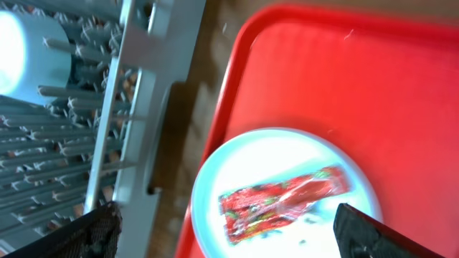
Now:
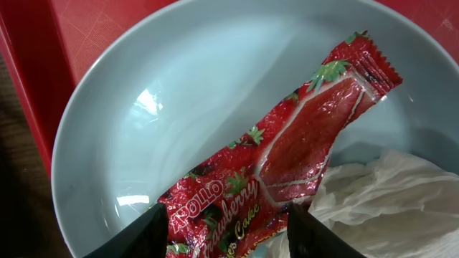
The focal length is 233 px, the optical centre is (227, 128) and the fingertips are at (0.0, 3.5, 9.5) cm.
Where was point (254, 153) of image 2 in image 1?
[281, 191]
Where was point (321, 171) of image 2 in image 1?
[304, 211]
